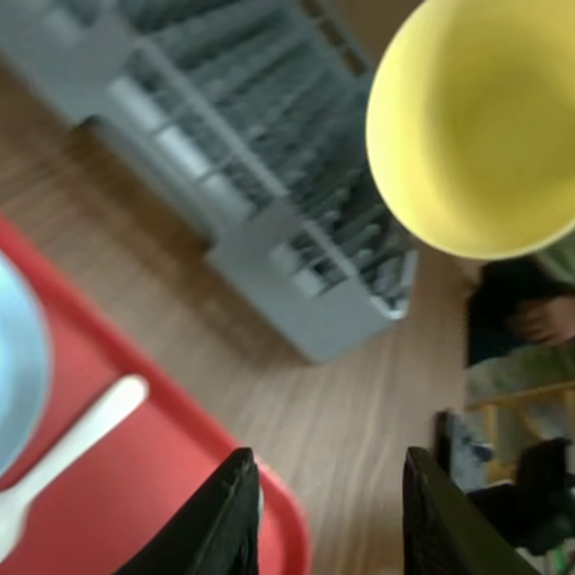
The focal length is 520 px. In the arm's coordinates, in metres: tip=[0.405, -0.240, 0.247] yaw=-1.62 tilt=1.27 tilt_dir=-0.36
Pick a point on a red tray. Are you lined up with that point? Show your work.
Red tray: pixel (107, 503)
Where the gripper would land, going straight down: left of the image
Error right in the image ≈ 0.065 m
Error up in the image ≈ 0.063 m
Image right, in the arm's axes = (cos(yaw), sin(yaw)) = (cos(-1.62), sin(-1.62)) = (-0.049, -0.999)
Image up, in the arm's axes = (-sin(yaw), cos(yaw)) = (0.999, -0.049)
Move = error right · image right + error up · image up = 0.065 · (-0.049, -0.999) + 0.063 · (0.999, -0.049) = (0.060, -0.068) m
New position = tip + move = (0.405, -0.240) + (0.060, -0.068) = (0.465, -0.308) m
Distance to move = √(0.060² + (-0.068)²) = 0.091 m
Lined up (within 0.02 m)? 0.091 ≥ 0.02, so no
